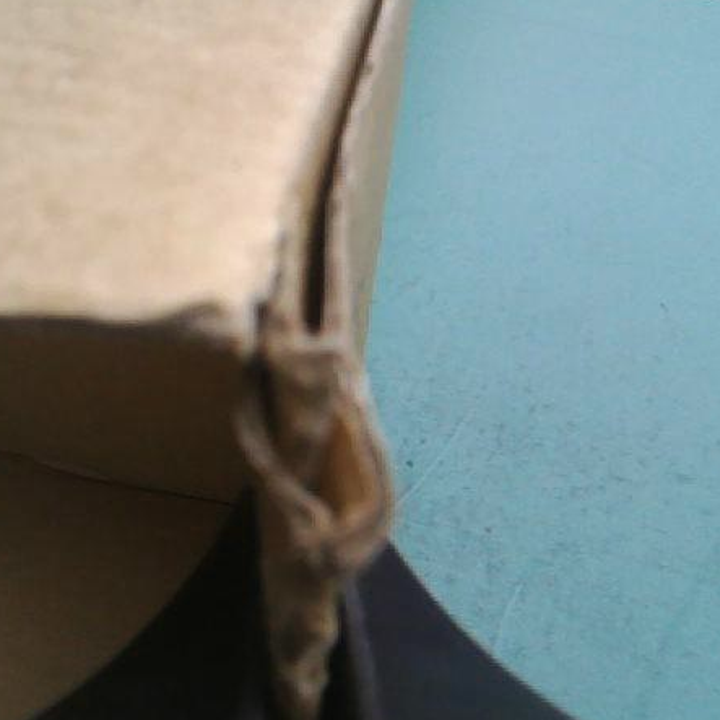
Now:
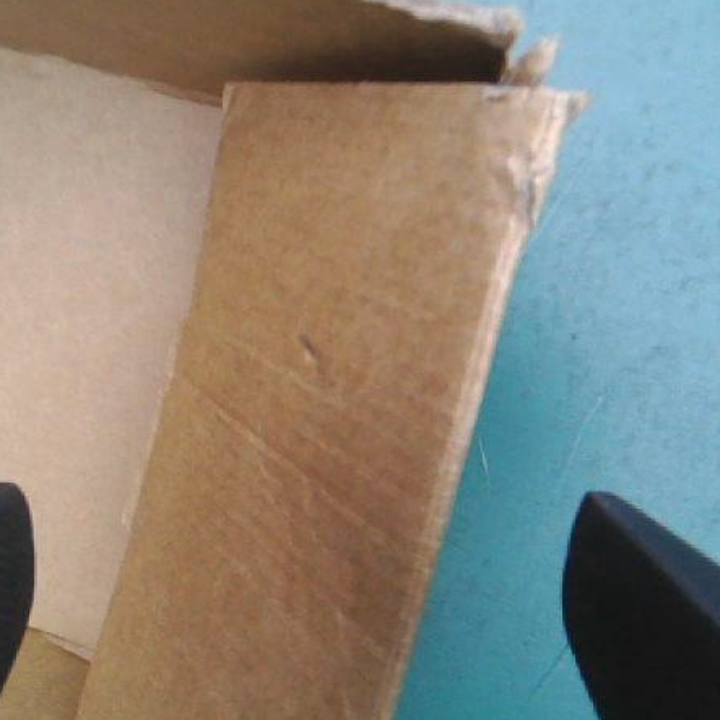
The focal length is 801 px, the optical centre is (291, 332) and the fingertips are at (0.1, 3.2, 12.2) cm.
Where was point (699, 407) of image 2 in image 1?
[605, 599]
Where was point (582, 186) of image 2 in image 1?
[482, 413]
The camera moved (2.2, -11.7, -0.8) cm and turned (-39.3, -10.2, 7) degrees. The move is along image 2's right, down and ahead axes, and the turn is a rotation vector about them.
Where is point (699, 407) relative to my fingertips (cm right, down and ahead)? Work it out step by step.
Same point in image 1: (605, 599)
Lens distortion: small
Without the rotation = (605, 599) rotated by (39.3, 10.2, -7) degrees = (800, -33)
Shift in y = -33 − 407 = -440 px
Pixels from centre = -33 − 332 = -365 px
Depth = (focal length × move down − pixels from centre × move ahead) / shift = (801 × (-11.7) − (-365) × (-0.8)) / (-440) = (-9371.7 − 292) / (-440) = -9663.7 / (-440) = 22.0 cm
Right of the camera = (x − centre x) × depth / focal length = (699 − 291) × 22.0 / 801 = 11.2 cm
Down from the camera = (y − centre y) × depth / focal length = (407 − 332) × 22.0 / 801 = 2.1 cm
From the fingertips = (right, down, depth) − fingertips = (11.2, 2.1, 22.0) − (0.1, 3.2, 12.2) = (11.1, -1.1, 9.8) cm
Would the fingertips close on that exact spot? no
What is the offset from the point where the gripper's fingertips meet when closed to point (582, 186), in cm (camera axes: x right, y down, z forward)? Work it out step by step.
Same point in image 1: (482, 413)
Lens distortion: small
Without the rotation = (482, 413) rotated by (39.3, 10.2, -7) degrees = (678, -262)
Shift in y = -262 − 186 = -448 px
Pixels from centre = -262 − 332 = -594 px
Depth = (focal length × move down − pixels from centre × move ahead) / shift = (801 × (-11.7) − (-594) × (-0.8)) / (-448) = (-9371.7 − 475.2) / (-448) = -9846.9 / (-448) = 22.0 cm
Right of the camera = (x − centre x) × depth / focal length = (582 − 291) × 22.0 / 801 = 8.0 cm
Down from the camera = (y − centre y) × depth / focal length = (186 − 332) × 22.0 / 801 = -4.0 cm
From the fingertips = (right, down, depth) − fingertips = (8.0, -4.0, 22.0) − (0.1, 3.2, 12.2) = (7.9, -7.2, 9.8) cm
Would the fingertips close on that exact spot? no
